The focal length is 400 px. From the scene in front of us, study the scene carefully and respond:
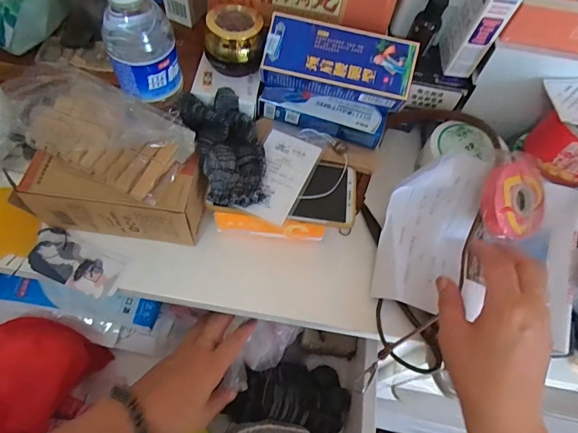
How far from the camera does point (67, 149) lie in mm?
379

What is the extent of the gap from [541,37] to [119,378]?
63.0 cm

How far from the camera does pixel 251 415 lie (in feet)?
1.589

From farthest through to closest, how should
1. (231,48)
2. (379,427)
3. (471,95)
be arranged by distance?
(379,427)
(471,95)
(231,48)

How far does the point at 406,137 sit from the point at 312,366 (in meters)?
0.336

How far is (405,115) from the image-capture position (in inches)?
20.04

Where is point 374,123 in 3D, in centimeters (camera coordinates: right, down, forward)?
(9.2, -10.0, 43.7)

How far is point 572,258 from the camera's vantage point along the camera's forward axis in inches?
16.29

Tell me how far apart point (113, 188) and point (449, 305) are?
0.317m

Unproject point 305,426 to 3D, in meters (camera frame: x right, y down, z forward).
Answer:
(0.019, 0.252, 0.484)

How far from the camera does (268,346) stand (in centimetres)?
49.8

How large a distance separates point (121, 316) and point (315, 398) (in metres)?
0.268

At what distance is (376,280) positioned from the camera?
0.436 m

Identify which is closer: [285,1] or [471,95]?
[285,1]

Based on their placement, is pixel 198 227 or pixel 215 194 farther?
pixel 198 227

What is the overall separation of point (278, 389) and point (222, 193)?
26.5 centimetres

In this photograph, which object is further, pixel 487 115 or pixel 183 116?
pixel 487 115

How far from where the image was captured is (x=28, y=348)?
439 mm

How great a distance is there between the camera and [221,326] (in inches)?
17.36

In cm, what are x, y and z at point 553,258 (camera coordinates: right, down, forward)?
(27.4, 4.3, 42.6)

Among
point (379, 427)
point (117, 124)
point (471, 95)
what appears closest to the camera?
point (117, 124)

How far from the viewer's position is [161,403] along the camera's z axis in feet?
1.183

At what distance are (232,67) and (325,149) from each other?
136mm
